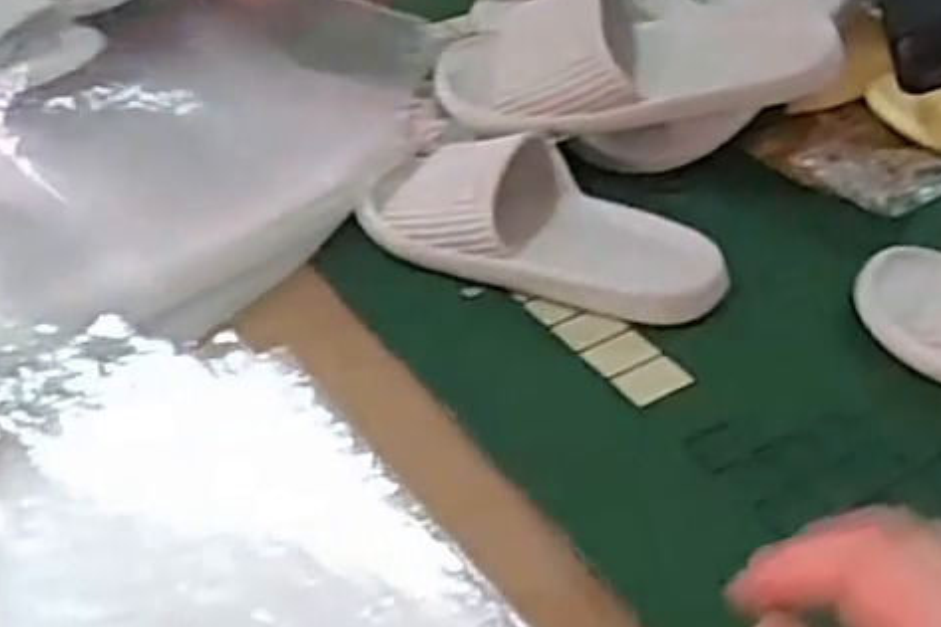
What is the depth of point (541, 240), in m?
0.77
